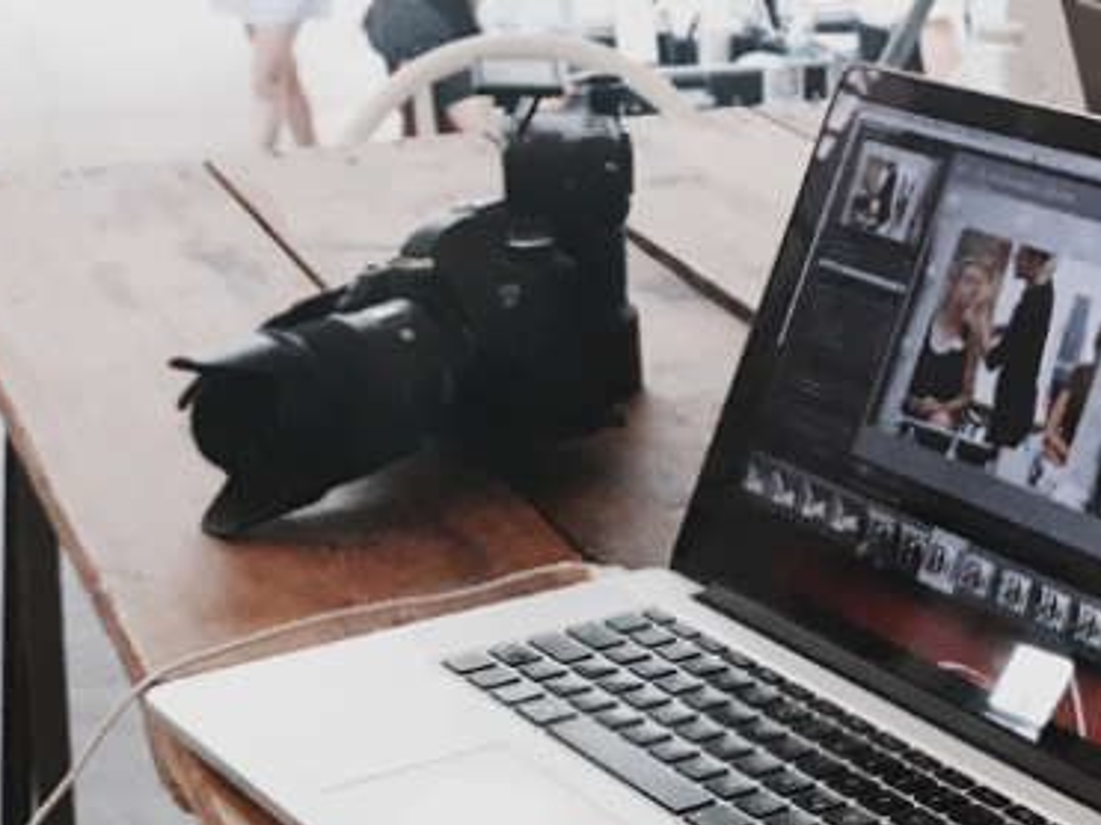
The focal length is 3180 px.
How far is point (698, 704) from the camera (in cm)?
119.9
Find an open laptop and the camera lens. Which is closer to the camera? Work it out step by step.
Open laptop: at (900, 595), depth ~ 122.2 cm
Camera lens: at (321, 405), depth ~ 135.4 cm
Depths: 122.2 < 135.4
Answer: open laptop
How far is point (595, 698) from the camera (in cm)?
120.3
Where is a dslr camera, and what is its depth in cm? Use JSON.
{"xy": [443, 330], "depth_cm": 140.4}
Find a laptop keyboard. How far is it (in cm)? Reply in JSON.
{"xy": [758, 758], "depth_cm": 115.9}
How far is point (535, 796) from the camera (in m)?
1.134
